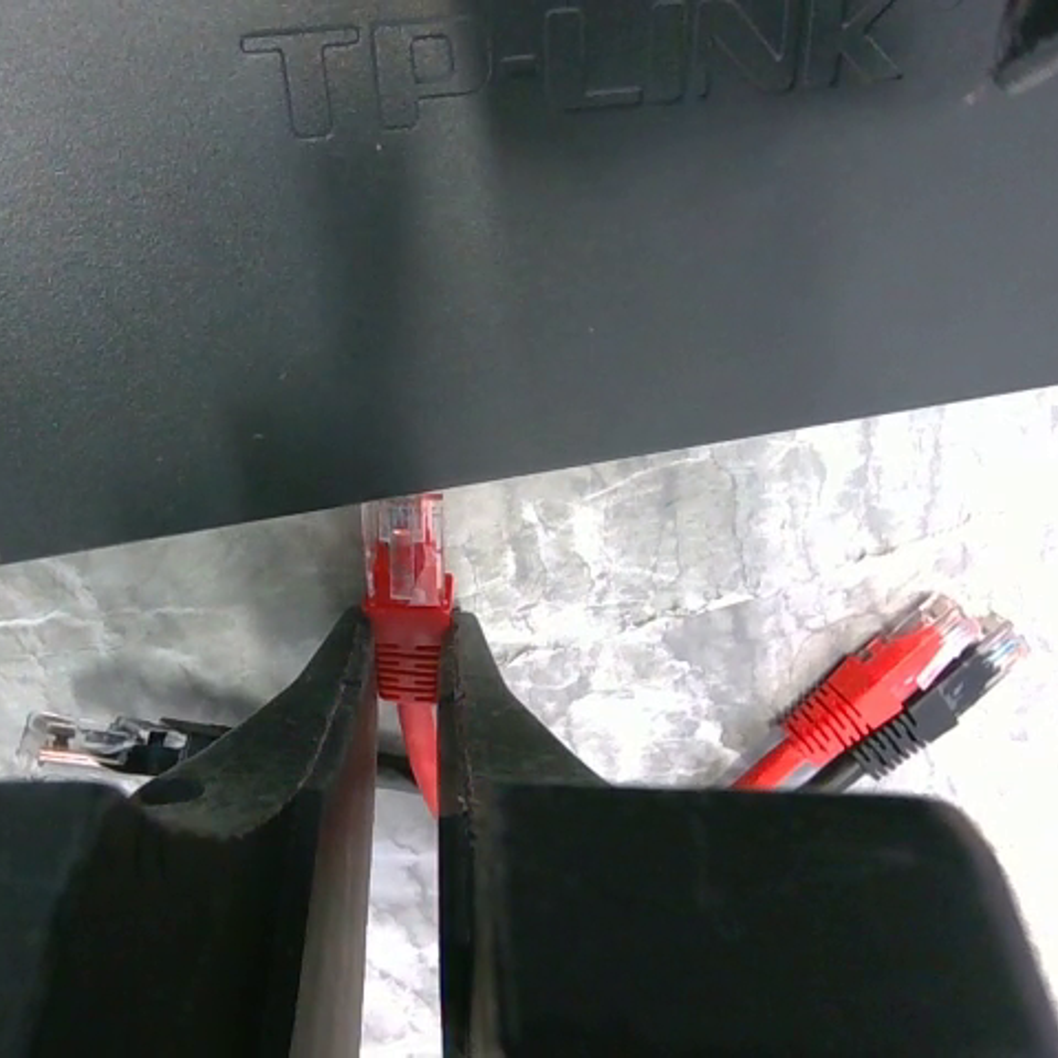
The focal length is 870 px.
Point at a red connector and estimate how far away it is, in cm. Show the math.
Location: (860, 695)
Opposite edges: (829, 677), (874, 725)
Size in the image = √((874 - 829)² + (725 - 677)²) = 66 px
Physical size ≈ 1.3 cm
Distance = focal length × physical size / size in the image = 870 × 1.3 / 66 = 17.1 cm
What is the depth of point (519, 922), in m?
0.031
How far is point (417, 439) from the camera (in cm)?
11.2
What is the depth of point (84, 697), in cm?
14.6
